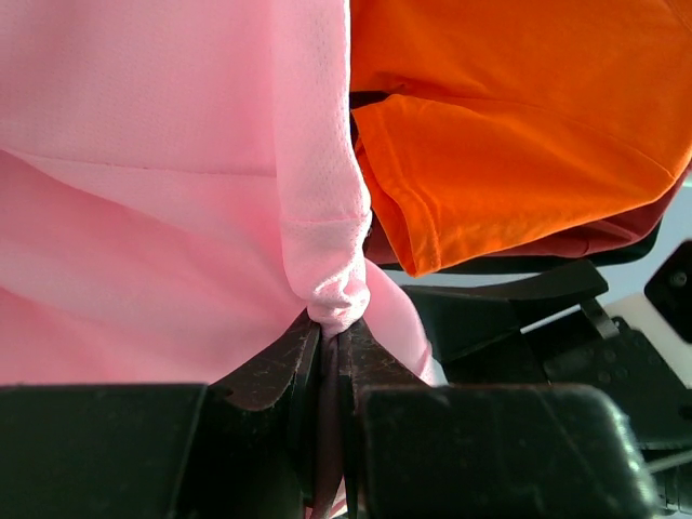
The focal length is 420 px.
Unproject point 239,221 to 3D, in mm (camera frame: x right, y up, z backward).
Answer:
(-43, 18, -168)

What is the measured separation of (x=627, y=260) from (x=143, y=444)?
529 millimetres

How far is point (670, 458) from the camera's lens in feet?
0.57

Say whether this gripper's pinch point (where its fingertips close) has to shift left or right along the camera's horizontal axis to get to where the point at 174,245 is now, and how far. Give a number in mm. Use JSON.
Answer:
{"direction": "left", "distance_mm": 65}

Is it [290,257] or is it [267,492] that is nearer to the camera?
[267,492]

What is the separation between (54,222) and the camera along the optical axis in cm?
17.1

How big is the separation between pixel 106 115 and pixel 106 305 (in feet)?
0.24

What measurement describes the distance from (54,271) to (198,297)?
0.190ft

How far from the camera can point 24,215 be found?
0.549 feet

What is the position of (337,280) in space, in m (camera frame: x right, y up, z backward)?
(-0.003, -0.004, -0.117)

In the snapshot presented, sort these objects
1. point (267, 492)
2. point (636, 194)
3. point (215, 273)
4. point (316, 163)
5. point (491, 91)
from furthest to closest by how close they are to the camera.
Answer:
1. point (491, 91)
2. point (636, 194)
3. point (215, 273)
4. point (316, 163)
5. point (267, 492)

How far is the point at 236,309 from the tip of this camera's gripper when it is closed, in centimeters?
4.5

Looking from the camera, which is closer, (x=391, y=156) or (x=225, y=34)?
(x=225, y=34)

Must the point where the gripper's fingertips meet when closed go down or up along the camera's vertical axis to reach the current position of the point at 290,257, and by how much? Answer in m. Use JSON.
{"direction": "up", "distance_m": 0.018}

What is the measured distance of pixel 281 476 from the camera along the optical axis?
0.06 meters

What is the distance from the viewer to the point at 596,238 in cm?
36.5

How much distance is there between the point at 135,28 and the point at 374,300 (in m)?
0.13

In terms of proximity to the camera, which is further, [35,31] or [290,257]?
[35,31]

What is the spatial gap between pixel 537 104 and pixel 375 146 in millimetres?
127

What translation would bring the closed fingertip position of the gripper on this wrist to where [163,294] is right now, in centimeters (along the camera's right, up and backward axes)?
(-7.0, 0.4, -2.2)

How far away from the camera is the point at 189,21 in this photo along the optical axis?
152 millimetres

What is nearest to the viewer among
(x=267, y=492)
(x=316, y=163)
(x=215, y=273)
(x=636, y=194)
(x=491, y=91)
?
(x=267, y=492)

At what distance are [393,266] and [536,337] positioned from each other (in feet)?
0.56

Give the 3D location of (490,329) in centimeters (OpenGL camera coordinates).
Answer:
(7.7, -3.5, -23.1)

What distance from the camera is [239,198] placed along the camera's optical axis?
0.17 metres

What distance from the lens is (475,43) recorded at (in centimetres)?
32.5

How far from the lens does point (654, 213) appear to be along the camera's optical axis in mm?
371
